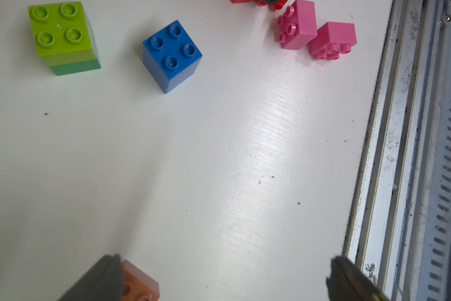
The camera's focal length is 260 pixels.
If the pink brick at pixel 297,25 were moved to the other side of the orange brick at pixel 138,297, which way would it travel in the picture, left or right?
left

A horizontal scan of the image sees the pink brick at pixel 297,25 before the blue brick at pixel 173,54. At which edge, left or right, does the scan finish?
left

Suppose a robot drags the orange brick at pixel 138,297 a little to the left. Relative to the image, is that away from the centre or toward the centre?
away from the centre

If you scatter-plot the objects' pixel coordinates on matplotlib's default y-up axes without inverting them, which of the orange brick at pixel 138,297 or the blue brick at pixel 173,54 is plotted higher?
the orange brick

